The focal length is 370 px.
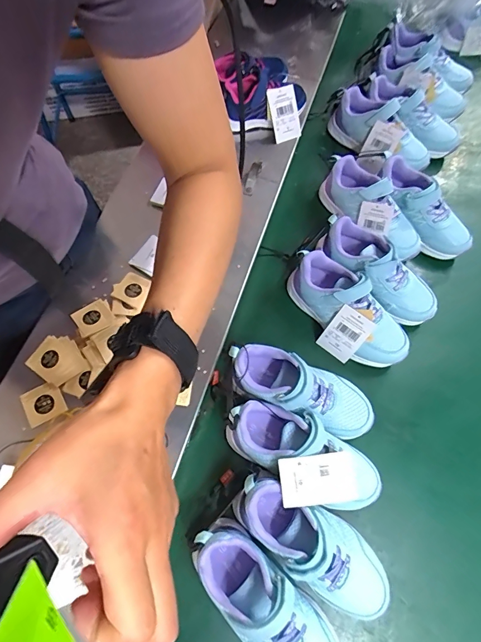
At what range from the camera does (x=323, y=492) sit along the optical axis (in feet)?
1.270

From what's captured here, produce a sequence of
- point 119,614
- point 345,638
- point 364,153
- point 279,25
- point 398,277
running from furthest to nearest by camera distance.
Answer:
point 279,25 > point 364,153 > point 398,277 > point 345,638 > point 119,614

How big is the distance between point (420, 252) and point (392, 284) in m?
0.114

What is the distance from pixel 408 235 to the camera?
551mm

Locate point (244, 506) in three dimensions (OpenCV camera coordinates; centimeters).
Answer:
(0.4, 19.4, 38.6)

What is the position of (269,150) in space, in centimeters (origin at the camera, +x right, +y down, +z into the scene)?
(5.0, -29.0, 62.8)

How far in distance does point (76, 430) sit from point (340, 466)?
12.03 inches

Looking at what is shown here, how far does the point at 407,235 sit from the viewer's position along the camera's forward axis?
55.2 centimetres

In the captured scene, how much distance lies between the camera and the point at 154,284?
26.1 centimetres

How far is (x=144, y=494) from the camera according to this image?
0.613 feet

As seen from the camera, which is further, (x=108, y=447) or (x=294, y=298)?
(x=294, y=298)

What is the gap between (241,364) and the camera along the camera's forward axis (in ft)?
1.420

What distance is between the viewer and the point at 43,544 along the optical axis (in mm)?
172

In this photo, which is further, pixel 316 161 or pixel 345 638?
pixel 316 161

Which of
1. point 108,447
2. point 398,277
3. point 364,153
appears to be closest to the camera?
point 108,447

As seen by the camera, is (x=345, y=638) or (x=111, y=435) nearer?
(x=111, y=435)

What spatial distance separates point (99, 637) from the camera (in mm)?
158

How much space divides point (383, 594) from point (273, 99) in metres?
0.690

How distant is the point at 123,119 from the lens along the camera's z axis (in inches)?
60.86

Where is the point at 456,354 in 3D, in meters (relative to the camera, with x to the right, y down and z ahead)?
(0.320, 0.050, 0.548)

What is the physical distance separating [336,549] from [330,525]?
0.89 inches

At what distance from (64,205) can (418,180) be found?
50.1 cm

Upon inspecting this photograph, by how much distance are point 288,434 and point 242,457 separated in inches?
2.85
